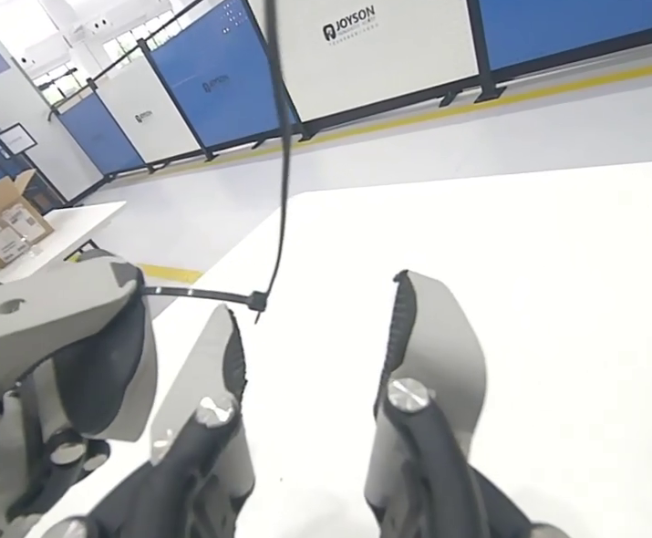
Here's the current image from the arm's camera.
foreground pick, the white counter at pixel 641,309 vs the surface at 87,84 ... The white counter at pixel 641,309
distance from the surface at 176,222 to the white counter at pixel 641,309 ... 2.74 m
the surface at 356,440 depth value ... 0.27 m
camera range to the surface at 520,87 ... 2.16 m
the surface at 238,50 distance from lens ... 2.91 m
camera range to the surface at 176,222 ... 2.72 m
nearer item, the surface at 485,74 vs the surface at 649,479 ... The surface at 649,479
